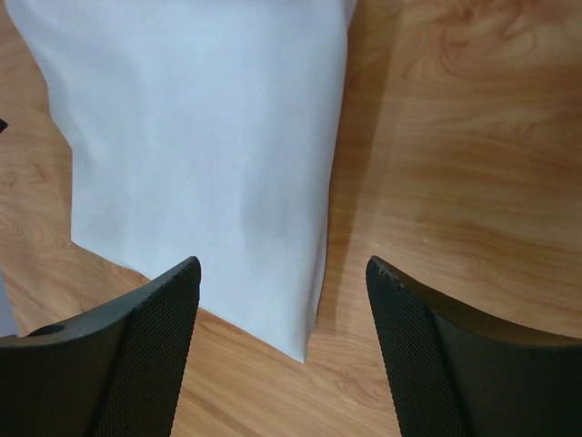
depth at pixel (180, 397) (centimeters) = 34.6
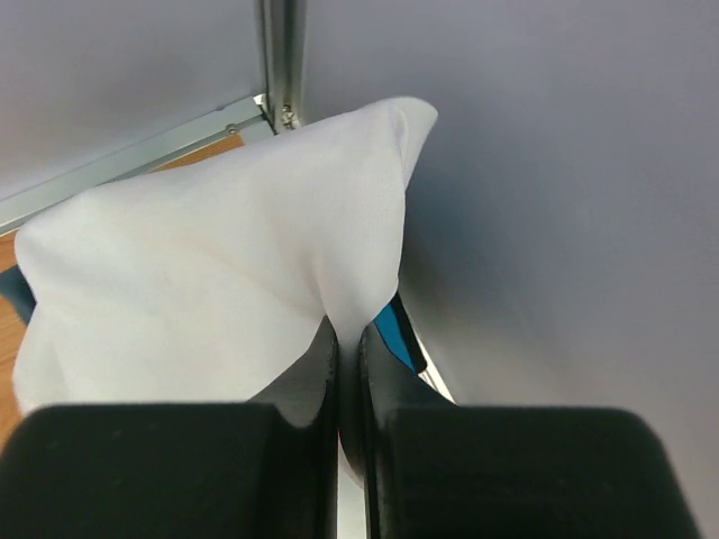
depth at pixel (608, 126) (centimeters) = 14.3
